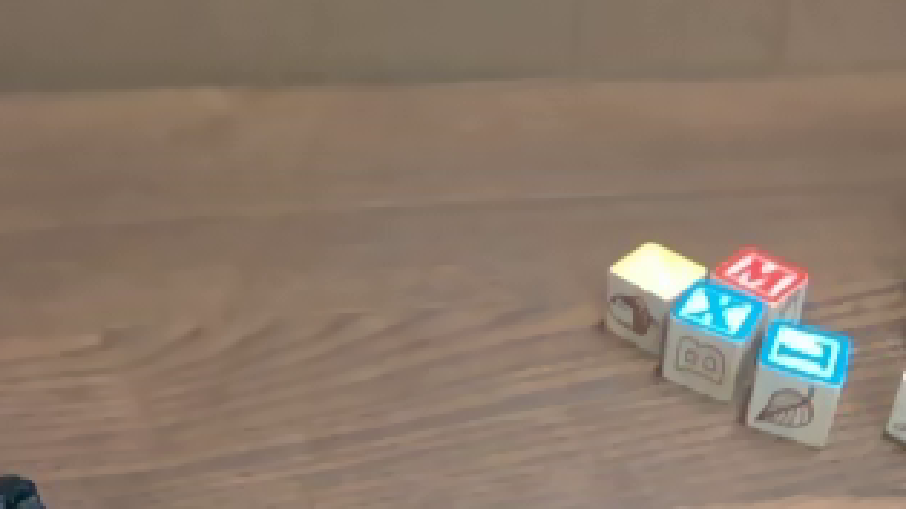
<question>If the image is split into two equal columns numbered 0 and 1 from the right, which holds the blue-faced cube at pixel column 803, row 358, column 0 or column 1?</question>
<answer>column 0</answer>
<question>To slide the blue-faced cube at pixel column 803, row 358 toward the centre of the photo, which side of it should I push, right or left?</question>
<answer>right</answer>
